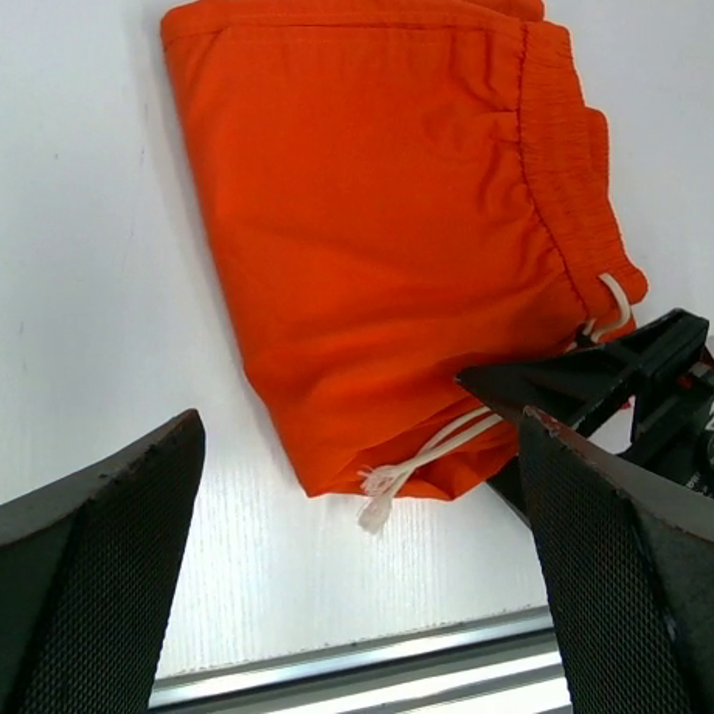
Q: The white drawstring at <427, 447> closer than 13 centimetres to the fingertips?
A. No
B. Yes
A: A. No
